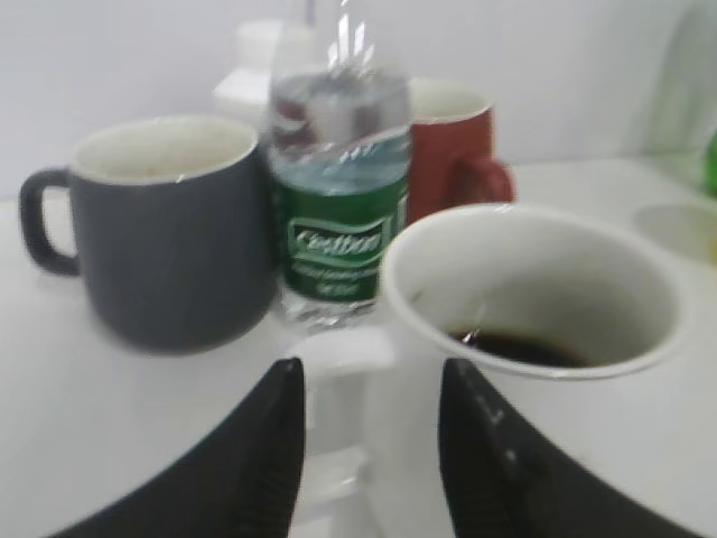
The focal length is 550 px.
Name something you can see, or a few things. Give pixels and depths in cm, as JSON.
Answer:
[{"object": "little dark coffee", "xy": [515, 346], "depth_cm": 20.4}]

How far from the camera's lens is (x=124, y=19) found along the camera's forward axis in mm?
341

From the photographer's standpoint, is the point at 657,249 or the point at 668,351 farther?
the point at 657,249

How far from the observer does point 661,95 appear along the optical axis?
1.401 feet

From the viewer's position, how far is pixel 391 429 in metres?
0.155

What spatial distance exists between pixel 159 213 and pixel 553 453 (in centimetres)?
17.3

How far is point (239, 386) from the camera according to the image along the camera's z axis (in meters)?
0.232

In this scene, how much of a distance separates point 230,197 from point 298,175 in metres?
0.031

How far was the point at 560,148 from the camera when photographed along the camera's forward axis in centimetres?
43.6

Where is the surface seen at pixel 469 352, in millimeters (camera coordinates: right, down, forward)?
(25, 23, 125)

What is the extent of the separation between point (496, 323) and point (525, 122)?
0.259m

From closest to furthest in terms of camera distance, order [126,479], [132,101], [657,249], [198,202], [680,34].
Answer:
[126,479] < [198,202] < [657,249] < [132,101] < [680,34]

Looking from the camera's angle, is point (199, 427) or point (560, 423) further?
point (199, 427)

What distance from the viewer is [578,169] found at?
423mm

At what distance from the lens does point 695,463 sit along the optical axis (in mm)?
198

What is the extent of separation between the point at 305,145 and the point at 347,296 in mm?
68

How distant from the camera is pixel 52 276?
303 millimetres

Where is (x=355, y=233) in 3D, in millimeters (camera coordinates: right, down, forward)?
(-1, -6, 223)
